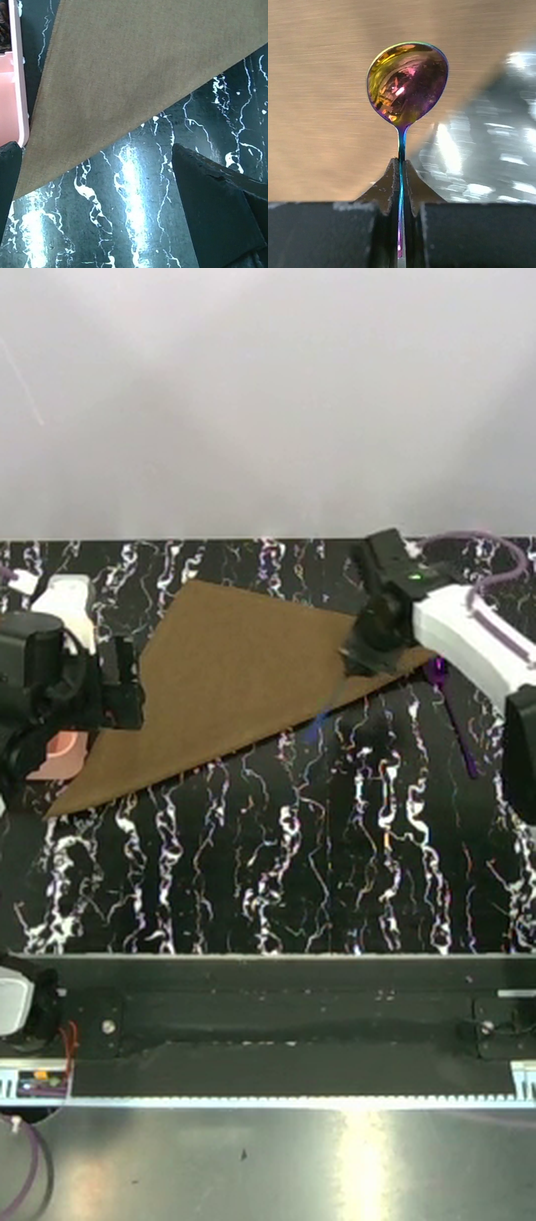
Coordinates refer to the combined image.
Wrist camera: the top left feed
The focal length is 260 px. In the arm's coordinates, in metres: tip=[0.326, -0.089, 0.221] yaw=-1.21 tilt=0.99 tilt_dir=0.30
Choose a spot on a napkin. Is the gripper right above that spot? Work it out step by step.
Napkin: pixel (153, 53)
Going straight down, the gripper lands at: (84, 147)
Error right in the picture ≈ 0.098 m
Error up in the picture ≈ 0.137 m
Picture right, in the arm's axes = (cos(yaw), sin(yaw)) = (cos(-1.21), sin(-1.21)) = (0.353, -0.936)
Picture up, in the arm's axes = (-sin(yaw), cos(yaw)) = (0.936, 0.353)
Move = error right × picture right + error up × picture up = 0.098 × (0.353, -0.936) + 0.137 × (0.936, 0.353) = (0.163, -0.043) m
Goal = tip + move = (0.326, -0.089) + (0.163, -0.043) = (0.489, -0.132) m
Distance to move = √(0.163² + (-0.043)²) = 0.169 m
Lined up (within 0.02 m)? 0.169 ≥ 0.02, so no
